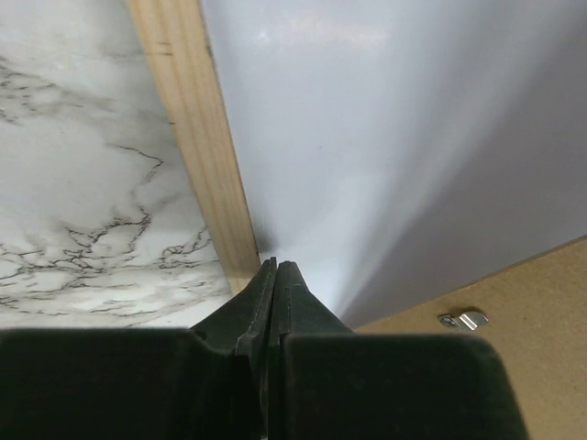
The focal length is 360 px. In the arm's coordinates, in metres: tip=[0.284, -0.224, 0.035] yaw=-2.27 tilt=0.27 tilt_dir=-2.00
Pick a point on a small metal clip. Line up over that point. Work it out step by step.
Small metal clip: at (470, 320)
Going straight down, the gripper lands at: (270, 235)
Offset right in the image ≈ 0.064 m
Offset up in the image ≈ -0.003 m
Image right, in the arm's axes = (cos(yaw), sin(yaw)) = (cos(-2.27), sin(-2.27)) = (-0.644, -0.765)
Image up, in the arm's axes = (-sin(yaw), cos(yaw)) = (0.765, -0.644)
Move = offset right × image right + offset up × image up = 0.064 × (-0.644, -0.765) + (-0.003) × (0.765, -0.644) = (-0.044, -0.047) m
New position = tip + move = (0.284, -0.224) + (-0.044, -0.047) = (0.240, -0.271) m
Distance to move = √((-0.044)² + (-0.047)²) = 0.064 m
Already lined up (within 0.02 m)? 0.064 ≥ 0.02, so no
